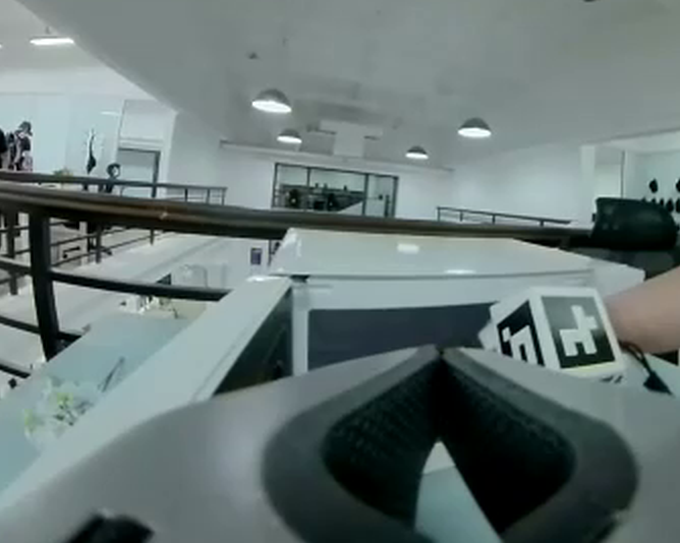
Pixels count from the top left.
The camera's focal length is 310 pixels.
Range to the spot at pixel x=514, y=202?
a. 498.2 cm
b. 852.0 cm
a
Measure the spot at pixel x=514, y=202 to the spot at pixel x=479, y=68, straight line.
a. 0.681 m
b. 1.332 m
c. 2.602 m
c
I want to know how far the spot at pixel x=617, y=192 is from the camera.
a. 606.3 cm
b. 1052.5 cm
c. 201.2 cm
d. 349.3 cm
d
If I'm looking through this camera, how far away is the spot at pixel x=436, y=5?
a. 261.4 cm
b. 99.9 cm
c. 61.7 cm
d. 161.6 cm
a
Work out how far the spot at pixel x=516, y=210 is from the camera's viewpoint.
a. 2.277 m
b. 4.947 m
b
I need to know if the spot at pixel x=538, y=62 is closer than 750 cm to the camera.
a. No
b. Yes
b
